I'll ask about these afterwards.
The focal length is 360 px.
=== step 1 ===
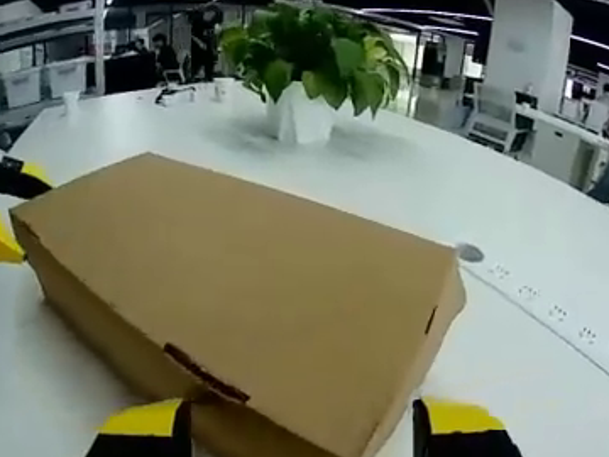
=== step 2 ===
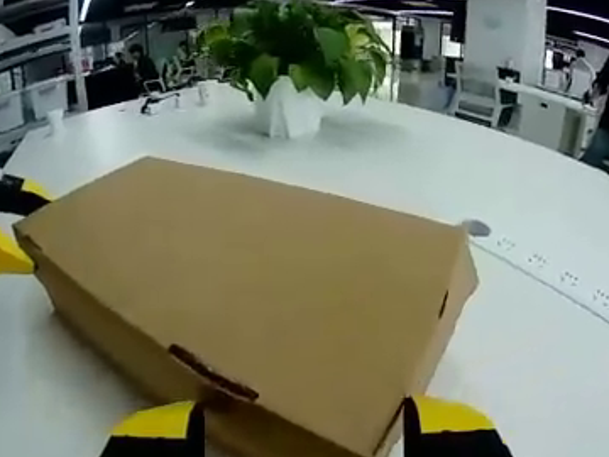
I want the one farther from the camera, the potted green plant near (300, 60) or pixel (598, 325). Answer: the potted green plant near (300, 60)
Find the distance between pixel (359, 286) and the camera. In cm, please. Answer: 14.7 centimetres
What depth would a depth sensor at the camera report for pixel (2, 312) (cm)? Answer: 25.2 centimetres
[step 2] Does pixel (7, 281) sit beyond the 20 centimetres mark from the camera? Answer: yes
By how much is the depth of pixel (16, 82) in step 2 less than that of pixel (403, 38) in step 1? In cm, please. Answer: 188.2 centimetres
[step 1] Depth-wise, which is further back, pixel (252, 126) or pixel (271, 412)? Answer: pixel (252, 126)
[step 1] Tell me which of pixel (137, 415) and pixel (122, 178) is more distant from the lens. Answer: pixel (122, 178)
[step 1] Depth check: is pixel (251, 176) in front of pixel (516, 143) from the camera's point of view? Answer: yes
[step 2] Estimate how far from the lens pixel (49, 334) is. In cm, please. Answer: 23.5 centimetres
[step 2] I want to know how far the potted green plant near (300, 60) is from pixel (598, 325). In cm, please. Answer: 58.8 centimetres
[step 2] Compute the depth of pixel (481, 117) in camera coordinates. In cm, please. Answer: 283.3 centimetres
